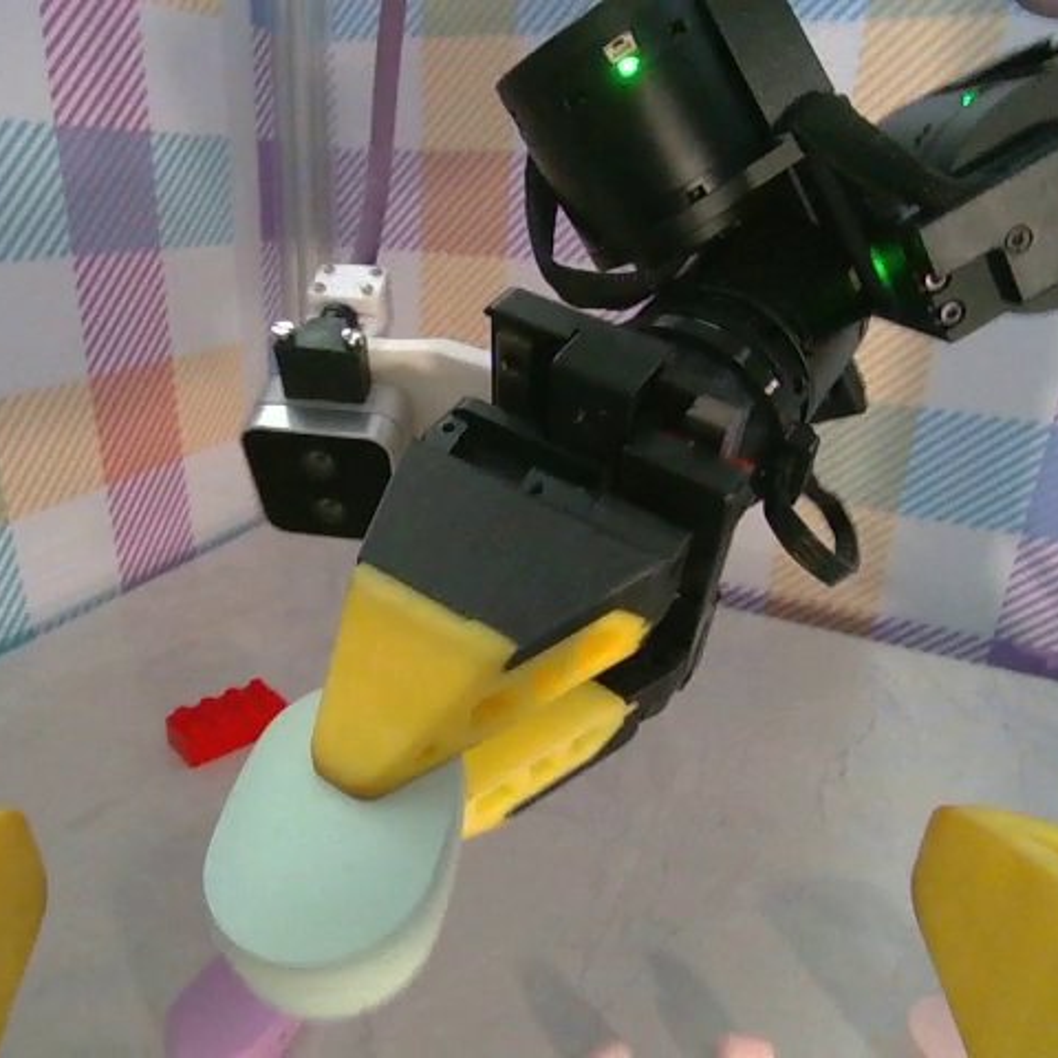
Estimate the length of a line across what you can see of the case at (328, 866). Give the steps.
True span ≈ 4.2 cm
Edge pixels: (222, 814), (441, 922)
Span in pixels = sqrt((441 - 222)^2 + (922 - 814)^2) = 244 px
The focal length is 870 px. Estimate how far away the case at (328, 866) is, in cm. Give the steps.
Distance from the camera = focal length * true span / span in pixels = 870 * 4.2 / 244 = 15.0 cm
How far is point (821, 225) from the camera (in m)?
0.235
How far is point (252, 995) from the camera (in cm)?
32.3
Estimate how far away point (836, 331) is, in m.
0.227
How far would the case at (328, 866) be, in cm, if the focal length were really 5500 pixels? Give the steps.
Distance from the camera = focal length * true span / span in pixels = 5500 * 4.2 / 244 = 94.7 cm
